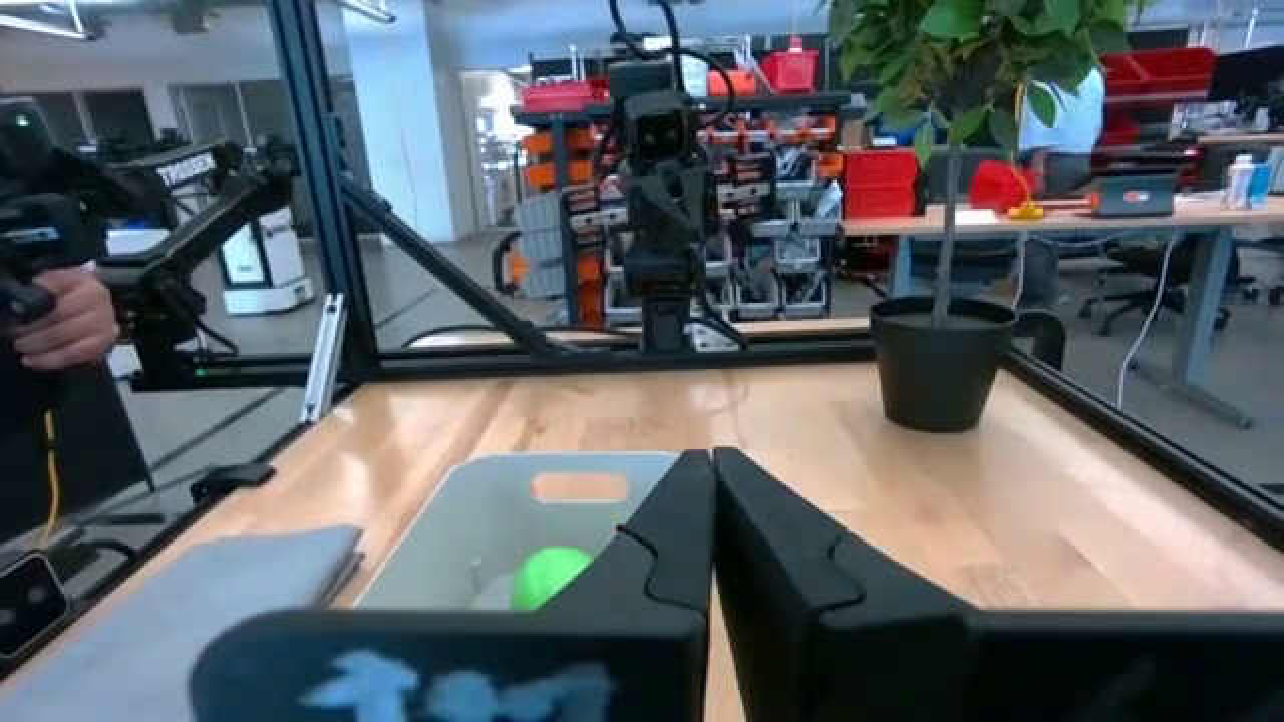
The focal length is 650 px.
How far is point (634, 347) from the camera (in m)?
0.788
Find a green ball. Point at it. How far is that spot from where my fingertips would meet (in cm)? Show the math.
Where the fingertips would meet: pixel (707, 474), depth ~ 10.9 cm
Green ball: pixel (554, 564), depth ~ 33.5 cm
Ahead = object depth - fingertip depth = 33.5 - 10.9 = 22.6 cm
Right of the fingertips ~ -5.7 cm
Down from the fingertips ~ 8.5 cm
Total distance = sqrt(ahead**2 + right**2 + down**2) = sqrt(22.6**2 + (-5.7)**2 + 8.5**2) = 24.8 cm
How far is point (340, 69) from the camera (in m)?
4.759
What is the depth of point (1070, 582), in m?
0.369
